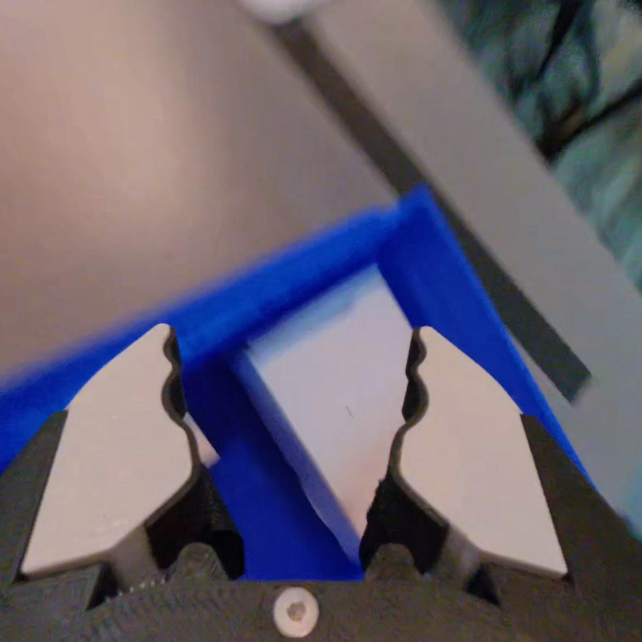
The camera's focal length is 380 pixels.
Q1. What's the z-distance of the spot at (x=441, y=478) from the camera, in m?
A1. 0.072

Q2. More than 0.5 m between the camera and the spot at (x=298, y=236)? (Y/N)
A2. N.

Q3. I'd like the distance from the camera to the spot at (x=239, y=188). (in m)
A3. 0.292

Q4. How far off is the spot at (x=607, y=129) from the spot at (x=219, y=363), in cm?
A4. 238.0

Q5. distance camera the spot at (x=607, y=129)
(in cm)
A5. 195.3

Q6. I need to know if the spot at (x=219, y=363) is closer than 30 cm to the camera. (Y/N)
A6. Y.

